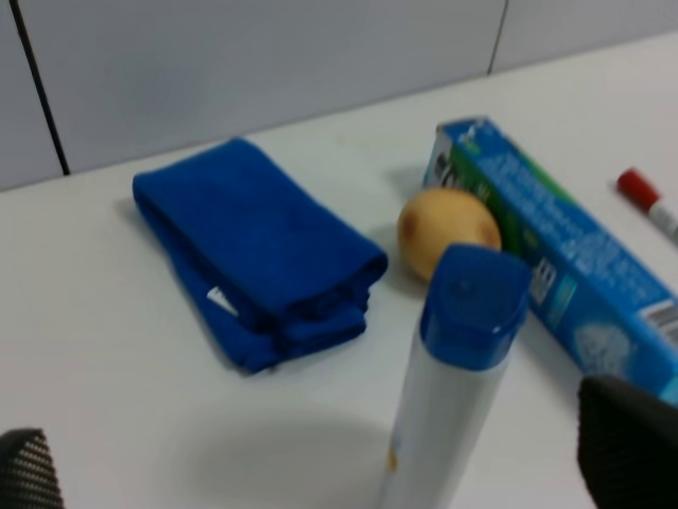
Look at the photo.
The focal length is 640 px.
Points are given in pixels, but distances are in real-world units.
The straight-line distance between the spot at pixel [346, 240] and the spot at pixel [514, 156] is 13.9 cm.
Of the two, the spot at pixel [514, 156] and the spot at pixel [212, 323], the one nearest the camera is the spot at pixel [212, 323].
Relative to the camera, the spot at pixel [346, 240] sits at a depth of 41.7 cm.
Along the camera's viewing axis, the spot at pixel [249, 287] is 38.3 cm out.
